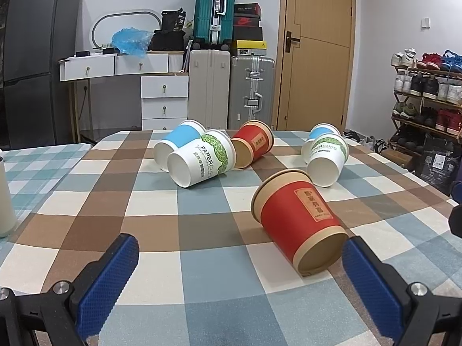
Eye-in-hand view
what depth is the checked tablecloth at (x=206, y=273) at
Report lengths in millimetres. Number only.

199

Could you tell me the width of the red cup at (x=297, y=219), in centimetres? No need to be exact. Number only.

6

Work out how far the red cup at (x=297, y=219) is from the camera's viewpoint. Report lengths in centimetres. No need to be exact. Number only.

20

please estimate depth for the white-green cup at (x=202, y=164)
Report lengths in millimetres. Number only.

333

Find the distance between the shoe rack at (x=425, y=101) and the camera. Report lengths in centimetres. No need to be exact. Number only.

147

